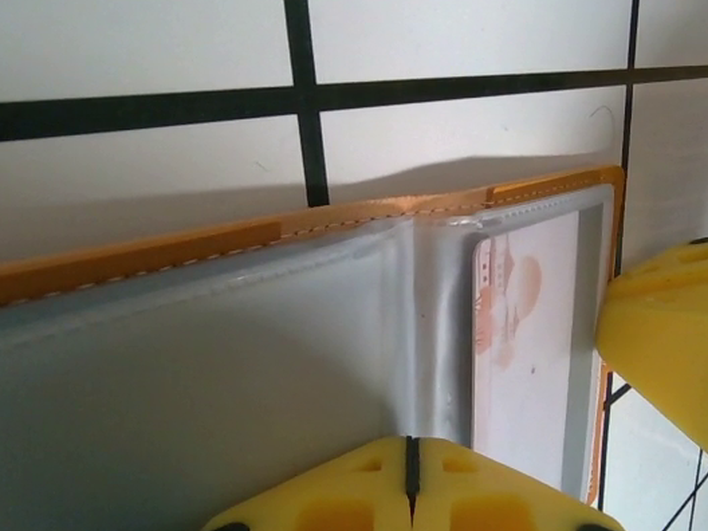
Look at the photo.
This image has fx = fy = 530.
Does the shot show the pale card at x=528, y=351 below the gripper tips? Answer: No.
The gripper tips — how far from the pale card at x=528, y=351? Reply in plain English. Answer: Right now, the pale card at x=528, y=351 is 4 centimeters from the gripper tips.
